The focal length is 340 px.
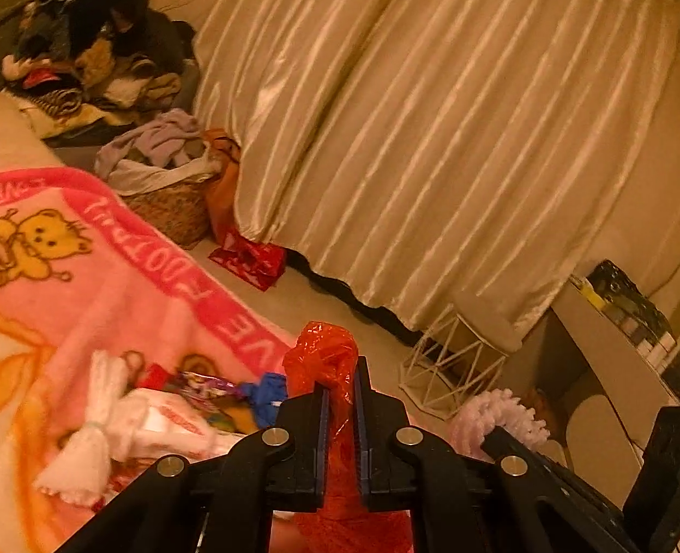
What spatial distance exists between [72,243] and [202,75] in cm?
150.1

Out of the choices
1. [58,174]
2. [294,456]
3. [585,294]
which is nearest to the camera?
[294,456]

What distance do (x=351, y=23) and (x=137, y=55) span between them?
0.96 m

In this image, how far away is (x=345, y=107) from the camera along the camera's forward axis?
1.29 meters

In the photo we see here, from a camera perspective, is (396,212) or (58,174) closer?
(58,174)

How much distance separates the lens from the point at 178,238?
53.24 inches

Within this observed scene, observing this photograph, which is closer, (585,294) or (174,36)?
(585,294)

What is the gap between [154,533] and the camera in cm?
4.1

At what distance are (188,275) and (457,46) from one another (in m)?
1.36

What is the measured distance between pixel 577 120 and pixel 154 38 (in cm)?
194.5

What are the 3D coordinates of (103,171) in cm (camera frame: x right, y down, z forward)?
(-98.4, -45.2, 110.1)

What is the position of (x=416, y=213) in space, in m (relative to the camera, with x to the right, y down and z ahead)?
(0.315, -0.261, 1.352)

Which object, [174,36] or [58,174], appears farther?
[174,36]

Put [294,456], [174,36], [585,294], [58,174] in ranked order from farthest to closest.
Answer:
[174,36], [585,294], [58,174], [294,456]

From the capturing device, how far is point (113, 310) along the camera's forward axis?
32.6 centimetres

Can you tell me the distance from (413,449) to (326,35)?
1.51 m

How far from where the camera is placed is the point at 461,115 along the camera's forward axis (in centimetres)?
117.8

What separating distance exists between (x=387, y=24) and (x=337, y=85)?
0.37 metres

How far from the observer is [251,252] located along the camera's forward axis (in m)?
1.48

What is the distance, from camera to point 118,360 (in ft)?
0.80

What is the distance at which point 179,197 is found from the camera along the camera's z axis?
122.4 centimetres

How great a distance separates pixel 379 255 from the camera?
4.795 ft

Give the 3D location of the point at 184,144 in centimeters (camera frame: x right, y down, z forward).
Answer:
(-66.2, -56.9, 124.9)
